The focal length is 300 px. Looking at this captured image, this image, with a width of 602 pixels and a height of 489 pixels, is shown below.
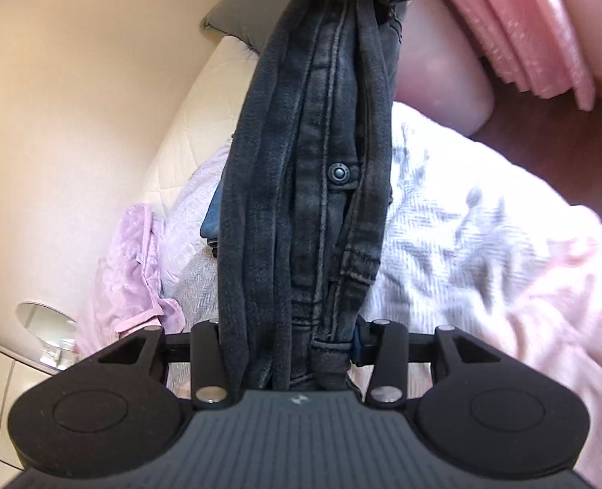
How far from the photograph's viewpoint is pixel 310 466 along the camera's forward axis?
0.042m

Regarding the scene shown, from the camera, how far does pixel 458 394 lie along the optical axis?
0.054 m

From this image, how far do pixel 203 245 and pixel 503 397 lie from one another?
0.698 metres

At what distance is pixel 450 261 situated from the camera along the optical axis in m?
0.215

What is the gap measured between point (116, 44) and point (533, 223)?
1159 millimetres

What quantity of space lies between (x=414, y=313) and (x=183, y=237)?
0.671 meters

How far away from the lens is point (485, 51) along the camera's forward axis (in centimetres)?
60.8

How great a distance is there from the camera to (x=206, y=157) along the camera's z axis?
2.746 ft

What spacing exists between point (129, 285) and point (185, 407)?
75.1cm

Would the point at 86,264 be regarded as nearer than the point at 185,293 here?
No

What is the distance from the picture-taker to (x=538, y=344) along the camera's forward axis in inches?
5.40

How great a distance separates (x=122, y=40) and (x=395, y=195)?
40.58 inches

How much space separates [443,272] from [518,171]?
0.128 meters

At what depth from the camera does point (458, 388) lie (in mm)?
57

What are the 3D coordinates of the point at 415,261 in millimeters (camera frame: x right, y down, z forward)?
(97, 14, 237)

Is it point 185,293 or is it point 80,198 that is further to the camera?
point 80,198

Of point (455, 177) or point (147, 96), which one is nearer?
point (455, 177)

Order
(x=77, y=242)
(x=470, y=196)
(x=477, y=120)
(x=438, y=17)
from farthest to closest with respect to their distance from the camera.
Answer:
(x=77, y=242) → (x=477, y=120) → (x=438, y=17) → (x=470, y=196)

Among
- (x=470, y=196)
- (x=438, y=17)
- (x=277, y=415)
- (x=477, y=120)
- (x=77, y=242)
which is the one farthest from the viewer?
(x=77, y=242)

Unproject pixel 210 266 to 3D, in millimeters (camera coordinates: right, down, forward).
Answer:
(-202, 50, 636)

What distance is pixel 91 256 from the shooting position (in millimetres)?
1128

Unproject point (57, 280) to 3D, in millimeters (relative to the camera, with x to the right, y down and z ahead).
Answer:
(-1275, 198, 1142)

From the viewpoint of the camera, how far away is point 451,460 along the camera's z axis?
1.49 inches
